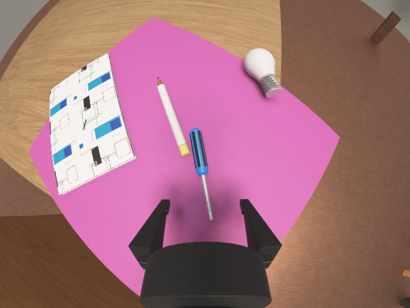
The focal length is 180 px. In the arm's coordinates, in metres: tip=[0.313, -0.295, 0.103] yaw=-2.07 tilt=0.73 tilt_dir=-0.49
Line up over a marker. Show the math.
Marker: at (173, 119)
Spot straight below the gripper: (205, 199)
Offset right in the image: about -0.041 m
Offset up in the image: about 0.103 m
Image right, in the arm's axes = (cos(yaw), sin(yaw)) = (cos(-2.07), sin(-2.07)) = (-0.479, -0.878)
Image up, in the arm's axes = (-sin(yaw), cos(yaw)) = (0.878, -0.479)
Move = offset right * image right + offset up * image up = -0.041 * (-0.479, -0.878) + 0.103 * (0.878, -0.479) = (0.110, -0.013) m
Goal = tip + move = (0.313, -0.295) + (0.110, -0.013) = (0.423, -0.308) m
Distance to move = sqrt(0.110^2 + (-0.013)^2) = 0.111 m
Lined up before the move (within 0.02 m)? 0.111 >= 0.02, so no
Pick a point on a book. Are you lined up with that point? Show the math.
Book: at (101, 130)
Spot straight below the gripper: (205, 199)
Offset right in the image: about -0.154 m
Offset up in the image: about 0.094 m
Image right, in the arm's axes = (cos(yaw), sin(yaw)) = (cos(-2.07), sin(-2.07)) = (-0.479, -0.878)
Image up, in the arm's axes = (-sin(yaw), cos(yaw)) = (0.878, -0.479)
Move = offset right * image right + offset up * image up = -0.154 * (-0.479, -0.878) + 0.094 * (0.878, -0.479) = (0.156, 0.090) m
Goal = tip + move = (0.313, -0.295) + (0.156, 0.090) = (0.469, -0.205) m
Distance to move = sqrt(0.156^2 + 0.090^2) = 0.180 m
Lined up (within 0.02 m)? 0.180 >= 0.02, so no
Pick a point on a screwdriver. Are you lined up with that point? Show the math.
Screwdriver: at (201, 163)
Spot straight below the gripper: (205, 199)
Offset right in the image: about -0.004 m
Offset up in the image: about 0.043 m
Image right, in the arm's axes = (cos(yaw), sin(yaw)) = (cos(-2.07), sin(-2.07)) = (-0.479, -0.878)
Image up, in the arm's axes = (-sin(yaw), cos(yaw)) = (0.878, -0.479)
Move = offset right * image right + offset up * image up = -0.004 * (-0.479, -0.878) + 0.043 * (0.878, -0.479) = (0.040, -0.017) m
Goal = tip + move = (0.313, -0.295) + (0.040, -0.017) = (0.353, -0.312) m
Distance to move = sqrt(0.040^2 + (-0.017)^2) = 0.043 m
Lined up (within 0.02 m)? 0.043 >= 0.02, so no
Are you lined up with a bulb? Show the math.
Bulb: at (263, 71)
Spot straight below the gripper: (205, 199)
Offset right in the image: about 0.083 m
Offset up in the image: about 0.168 m
Image right, in the arm's axes = (cos(yaw), sin(yaw)) = (cos(-2.07), sin(-2.07)) = (-0.479, -0.878)
Image up, in the arm's axes = (-sin(yaw), cos(yaw)) = (0.878, -0.479)
Move = offset right * image right + offset up * image up = 0.083 * (-0.479, -0.878) + 0.168 * (0.878, -0.479) = (0.108, -0.153) m
Goal = tip + move = (0.313, -0.295) + (0.108, -0.153) = (0.421, -0.448) m
Distance to move = sqrt(0.108^2 + (-0.153)^2) = 0.187 m
Lined up (within 0.02 m)? 0.187 >= 0.02, so no
